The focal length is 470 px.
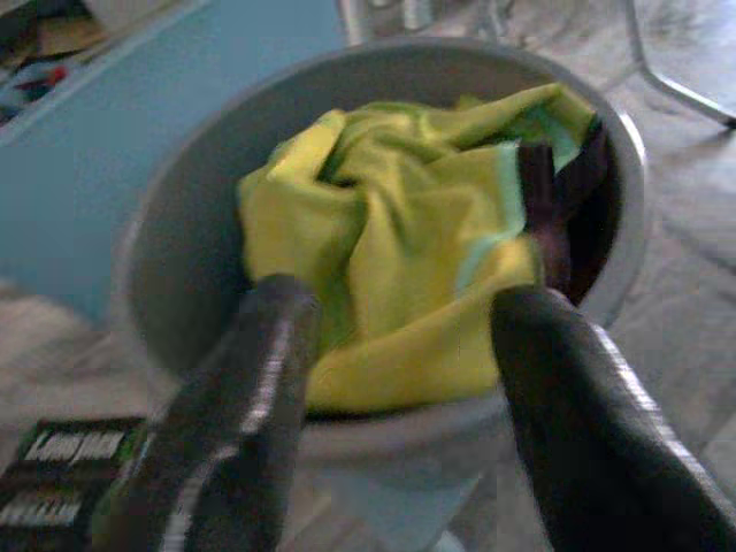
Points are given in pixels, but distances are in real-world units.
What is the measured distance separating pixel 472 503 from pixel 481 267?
63.7 cm

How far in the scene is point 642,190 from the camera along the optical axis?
0.224m

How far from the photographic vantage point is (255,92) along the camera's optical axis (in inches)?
15.17

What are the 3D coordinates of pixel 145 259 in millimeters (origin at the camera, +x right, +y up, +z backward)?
(-158, 12, -324)

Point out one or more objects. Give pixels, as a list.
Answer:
- hanger [560,194]

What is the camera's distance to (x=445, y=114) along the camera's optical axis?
0.286 meters

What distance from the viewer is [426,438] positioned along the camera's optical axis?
0.176m

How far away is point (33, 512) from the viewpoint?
70.4 centimetres

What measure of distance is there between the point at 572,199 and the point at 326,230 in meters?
0.132

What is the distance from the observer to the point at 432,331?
0.605ft

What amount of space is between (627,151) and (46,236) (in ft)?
1.298

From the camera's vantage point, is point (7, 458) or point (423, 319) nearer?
point (423, 319)

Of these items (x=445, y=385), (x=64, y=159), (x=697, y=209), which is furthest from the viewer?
(x=697, y=209)

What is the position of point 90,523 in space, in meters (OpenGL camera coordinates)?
(-0.410, -0.363, -0.673)

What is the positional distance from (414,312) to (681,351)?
769 millimetres

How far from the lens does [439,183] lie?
0.248 meters

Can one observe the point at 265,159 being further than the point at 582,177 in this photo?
Yes

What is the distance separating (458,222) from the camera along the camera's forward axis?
0.219 m
